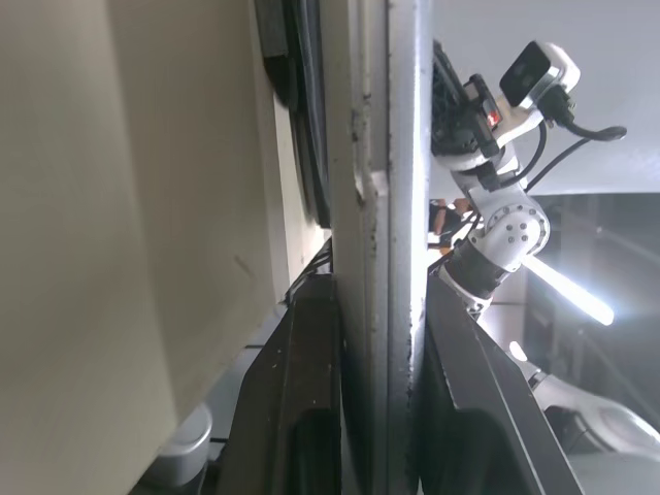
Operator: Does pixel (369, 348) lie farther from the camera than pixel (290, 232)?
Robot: No.
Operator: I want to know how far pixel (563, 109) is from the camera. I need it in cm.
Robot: 30.3
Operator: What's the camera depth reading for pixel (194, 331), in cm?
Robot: 14.7
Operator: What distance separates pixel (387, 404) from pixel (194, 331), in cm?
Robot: 10.2
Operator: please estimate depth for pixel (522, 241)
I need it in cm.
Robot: 37.4
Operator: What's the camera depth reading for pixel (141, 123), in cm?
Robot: 12.1
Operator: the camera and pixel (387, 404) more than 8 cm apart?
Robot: No.
